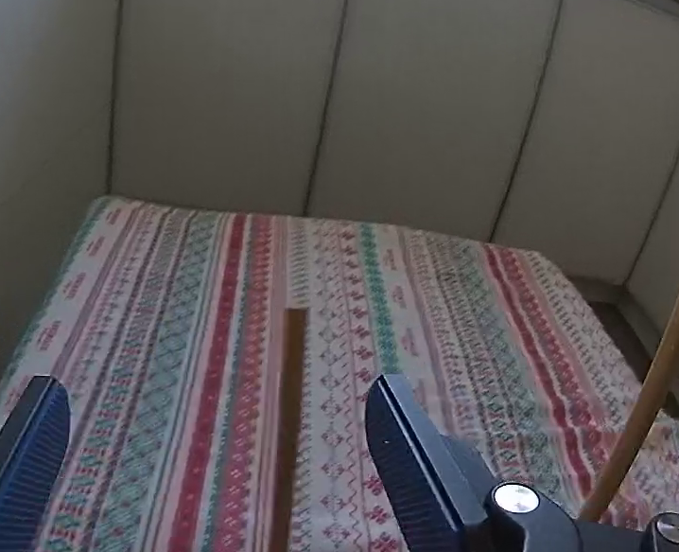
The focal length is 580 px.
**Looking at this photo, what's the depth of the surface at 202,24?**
94 cm

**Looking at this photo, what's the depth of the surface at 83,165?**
90 cm

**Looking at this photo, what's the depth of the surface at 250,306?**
53 cm

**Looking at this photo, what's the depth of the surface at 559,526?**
7 cm

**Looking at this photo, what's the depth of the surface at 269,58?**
99 cm

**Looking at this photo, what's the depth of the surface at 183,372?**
44 cm

